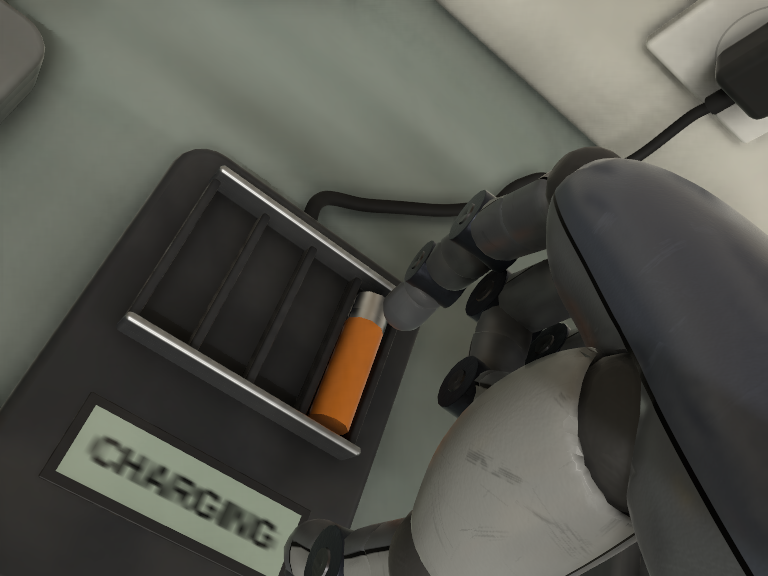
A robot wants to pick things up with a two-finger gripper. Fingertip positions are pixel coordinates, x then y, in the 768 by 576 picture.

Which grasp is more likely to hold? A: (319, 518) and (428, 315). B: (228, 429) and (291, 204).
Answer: B

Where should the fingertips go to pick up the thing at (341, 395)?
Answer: [[220, 431], [322, 222]]

